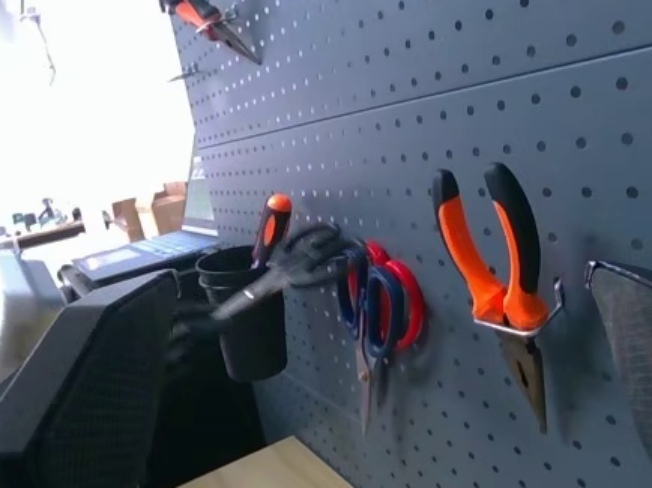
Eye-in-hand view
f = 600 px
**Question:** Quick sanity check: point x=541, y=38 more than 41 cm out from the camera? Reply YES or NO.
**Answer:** NO

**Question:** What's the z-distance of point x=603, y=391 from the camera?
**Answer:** Point x=603, y=391 sits about 29.1 cm away.

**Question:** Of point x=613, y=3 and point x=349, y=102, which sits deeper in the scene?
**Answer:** point x=349, y=102

